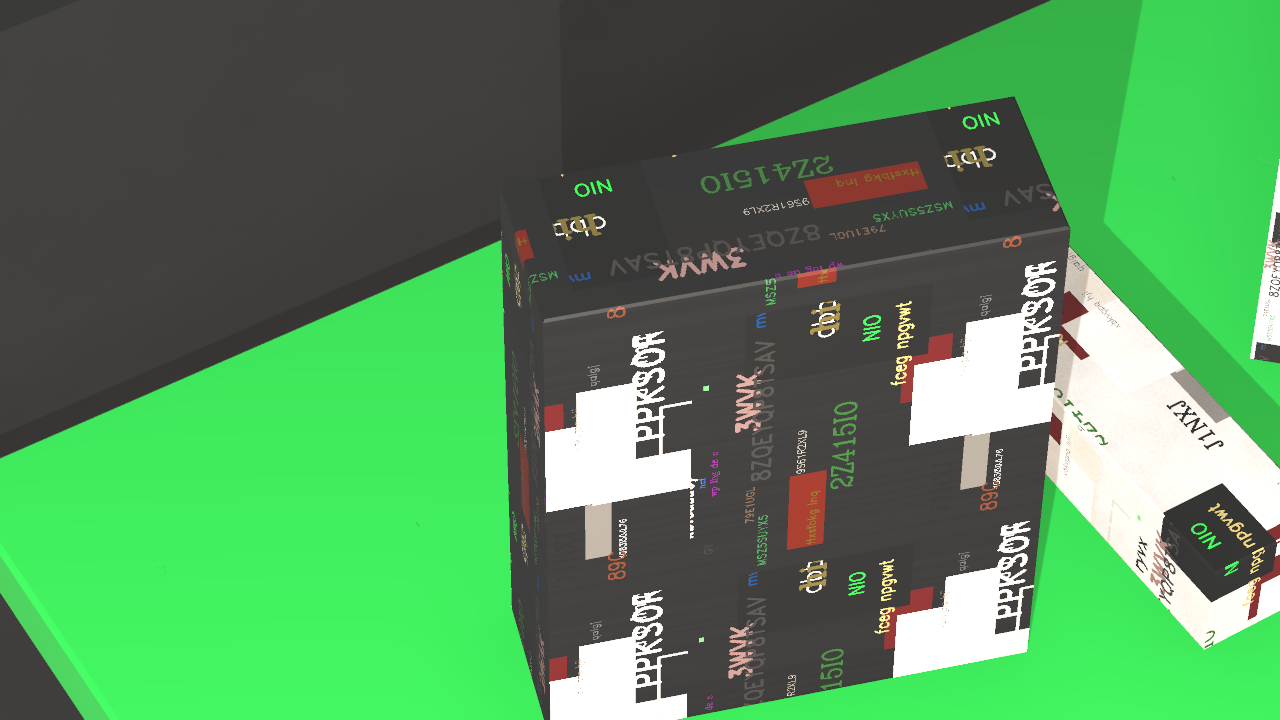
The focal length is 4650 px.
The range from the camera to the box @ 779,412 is 1.41 m.
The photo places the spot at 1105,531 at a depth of 1.56 m.
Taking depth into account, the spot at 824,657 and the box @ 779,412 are 0.13 m apart.
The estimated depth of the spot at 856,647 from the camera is 1.51 m.
